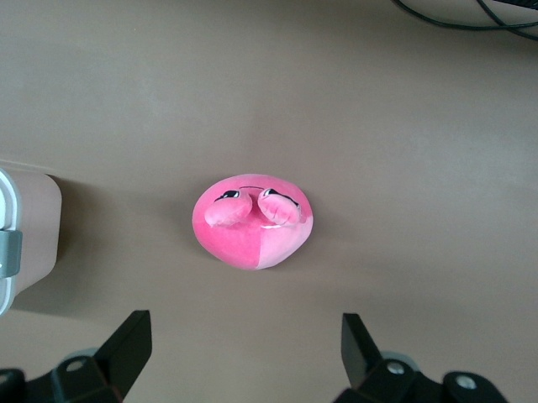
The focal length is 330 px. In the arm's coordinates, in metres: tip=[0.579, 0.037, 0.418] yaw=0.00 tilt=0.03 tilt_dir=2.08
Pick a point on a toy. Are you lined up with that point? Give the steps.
Toy: at (253, 220)
Going straight down, the gripper lands at: (264, 231)
Offset right in the image ~ -0.013 m
Offset up in the image ~ 0.016 m
Image right, in the arm's axes = (cos(yaw), sin(yaw)) = (cos(0.00), sin(0.00)) = (1.000, 0.000)
Image up, in the arm's axes = (-sin(yaw), cos(yaw)) = (0.000, 1.000)
Move = offset right * image right + offset up * image up = -0.013 * (1.000, 0.000) + 0.016 * (0.000, 1.000) = (-0.013, 0.016) m
Goal = tip + move = (0.579, 0.037) + (-0.013, 0.016) = (0.566, 0.053) m
Distance to move = sqrt((-0.013)**2 + 0.016**2) = 0.021 m
Lined up (within 0.02 m)? 0.021 >= 0.02, so no
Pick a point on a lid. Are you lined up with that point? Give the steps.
Lid: at (10, 199)
Going straight down, the gripper lands at: (264, 231)
Offset right in the image ~ -0.342 m
Offset up in the image ~ 0.047 m
Image right, in the arm's axes = (cos(yaw), sin(yaw)) = (cos(0.00), sin(0.00)) = (1.000, 0.000)
Image up, in the arm's axes = (-sin(yaw), cos(yaw)) = (0.000, 1.000)
Move = offset right * image right + offset up * image up = -0.342 * (1.000, 0.000) + 0.047 * (0.000, 1.000) = (-0.342, 0.047) m
Goal = tip + move = (0.579, 0.037) + (-0.342, 0.047) = (0.237, 0.084) m
Distance to move = sqrt((-0.342)**2 + 0.047**2) = 0.345 m
Lined up (within 0.02 m)? 0.345 >= 0.02, so no
